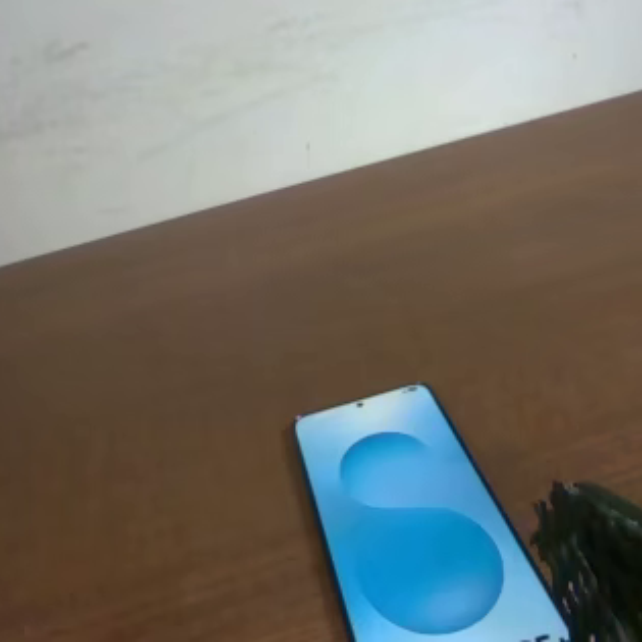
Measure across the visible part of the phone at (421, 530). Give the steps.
Physical size ≈ 7.4 cm
Endpoints: (331, 557), (499, 508)
Size in pixels = √((499 - 331)² + (557 - 508)²) = 175 px
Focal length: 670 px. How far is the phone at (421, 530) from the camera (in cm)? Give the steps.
Depth = focal length · physical size / size in pixels = 670 · 7.4 / 175 = 28.3 cm
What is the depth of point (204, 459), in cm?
35.1
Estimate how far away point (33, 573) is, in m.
0.312
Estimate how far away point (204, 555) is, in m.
0.298
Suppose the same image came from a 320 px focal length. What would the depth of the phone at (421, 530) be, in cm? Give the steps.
Depth = focal length · physical size / size in pixels = 320 · 7.4 / 175 = 13.5 cm
